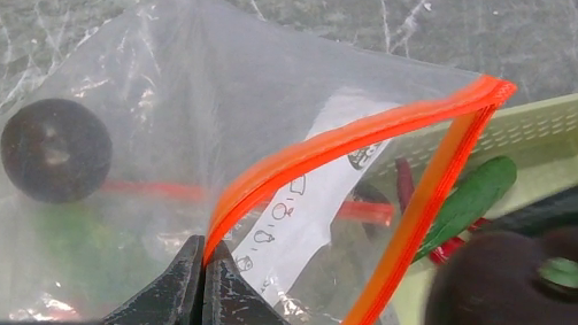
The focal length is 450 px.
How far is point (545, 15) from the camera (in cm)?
48.1
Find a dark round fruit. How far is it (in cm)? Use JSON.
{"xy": [56, 145], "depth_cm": 35.9}
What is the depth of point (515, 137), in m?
0.384
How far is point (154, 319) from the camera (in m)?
0.079
